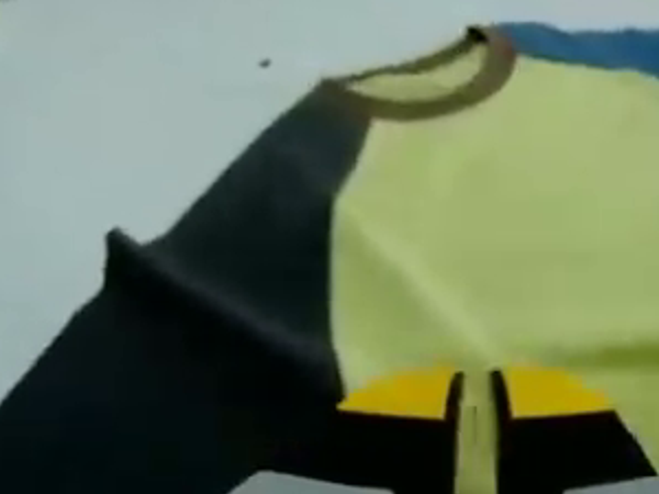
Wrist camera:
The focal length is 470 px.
<question>Compute the depth of the point at column 504, row 1 in camera coordinates. (in mm) Answer in JSON.</question>
<answer>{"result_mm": 350}</answer>
<question>Give an estimate of the distance between the point at column 356, row 354 and the point at column 337, row 192. (in mm) Answer in JSON.</question>
<answer>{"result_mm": 84}</answer>
<question>distance from camera to the point at column 165, row 227 in mm? Answer in JSON.</question>
<answer>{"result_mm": 227}</answer>
<question>Where along the depth axis is the point at column 356, row 354, counting from the camera in mm? Answer in JSON.</question>
<answer>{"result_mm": 167}</answer>
<question>So how far is the point at column 543, row 51 from the point at column 381, row 181 in mm? Answer in JSON.</question>
<answer>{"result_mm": 168}</answer>
